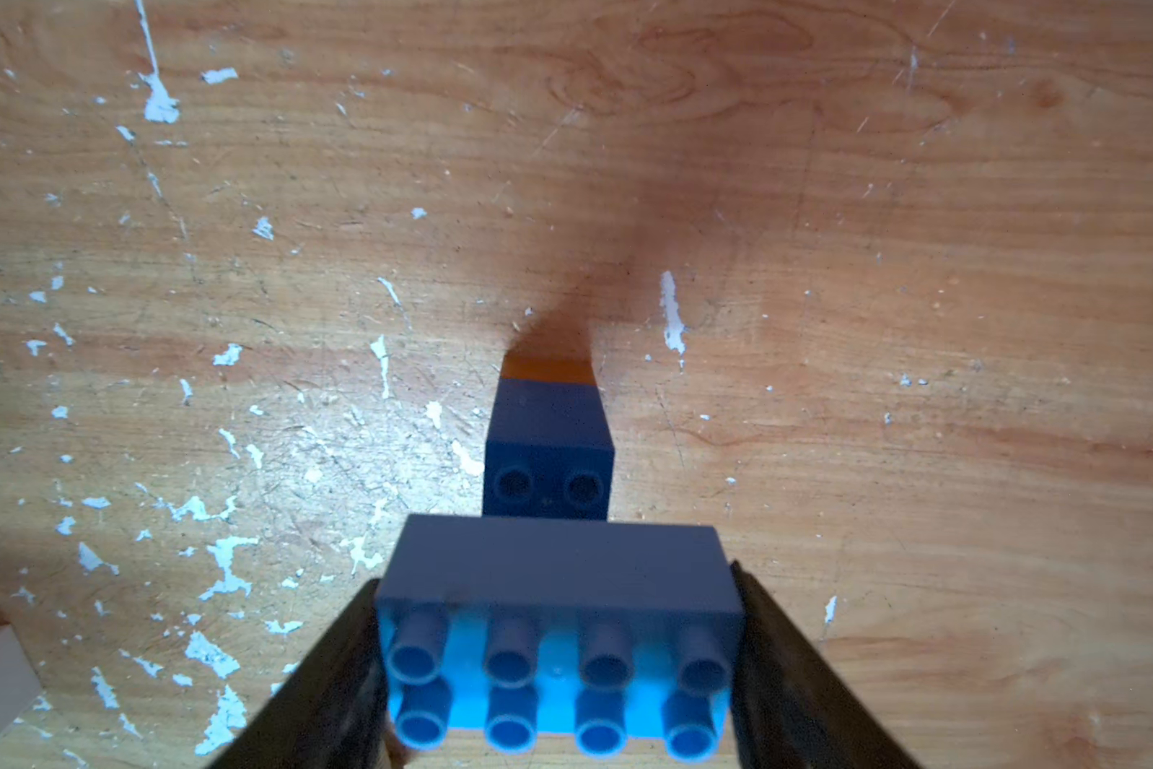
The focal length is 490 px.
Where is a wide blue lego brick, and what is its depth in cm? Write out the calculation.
Location: (553, 626)
Endpoints: (379, 628), (737, 645)
Size in pixels = √((737 - 379)² + (645 - 628)²) = 358 px
Real size ≈ 5.9 cm
Distance = focal length × real size / size in pixels = 490 × 5.9 / 358 = 8.1 cm
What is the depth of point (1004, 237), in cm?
16.8
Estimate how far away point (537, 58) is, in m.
0.15
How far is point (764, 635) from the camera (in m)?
0.08
